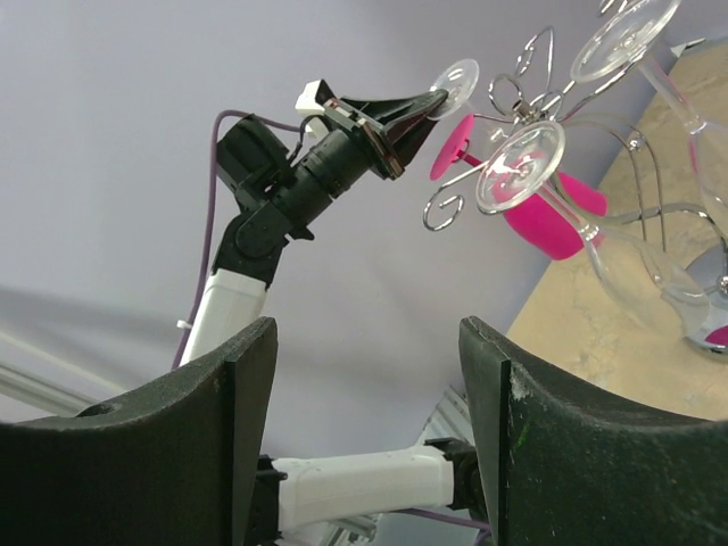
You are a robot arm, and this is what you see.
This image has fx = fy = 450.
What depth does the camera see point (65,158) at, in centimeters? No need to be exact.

Approximately 67 cm.

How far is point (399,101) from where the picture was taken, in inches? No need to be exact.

Approximately 18 in.

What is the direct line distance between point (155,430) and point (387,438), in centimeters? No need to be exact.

Approximately 83 cm.

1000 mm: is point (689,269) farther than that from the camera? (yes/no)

No.

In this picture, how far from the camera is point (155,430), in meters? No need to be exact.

Approximately 0.07 m.

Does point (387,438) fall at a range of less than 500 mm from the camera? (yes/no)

No.

